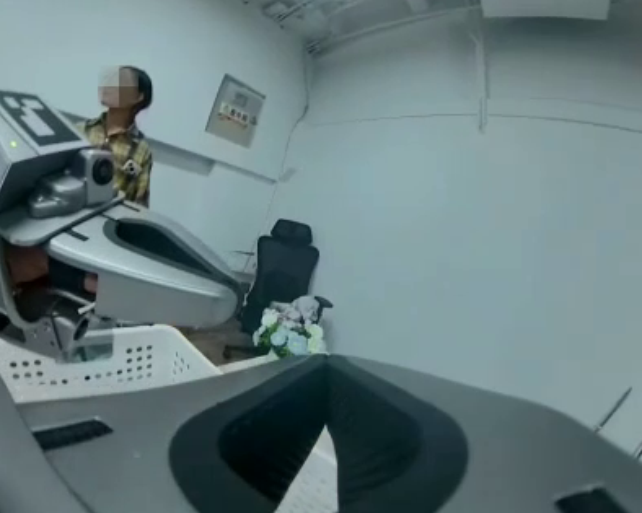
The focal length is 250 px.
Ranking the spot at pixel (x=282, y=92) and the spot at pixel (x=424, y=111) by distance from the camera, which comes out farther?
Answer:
The spot at pixel (x=282, y=92).
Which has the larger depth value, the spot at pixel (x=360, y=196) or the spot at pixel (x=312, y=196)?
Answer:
The spot at pixel (x=312, y=196).
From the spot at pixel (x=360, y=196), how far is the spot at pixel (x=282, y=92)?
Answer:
1.38 m.
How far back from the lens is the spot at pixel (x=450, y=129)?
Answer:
1.35 m.
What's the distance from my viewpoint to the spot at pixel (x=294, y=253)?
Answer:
1.92 m.
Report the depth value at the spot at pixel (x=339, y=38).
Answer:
1.83 m.
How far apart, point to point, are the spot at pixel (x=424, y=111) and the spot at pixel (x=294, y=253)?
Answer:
1.43 m.
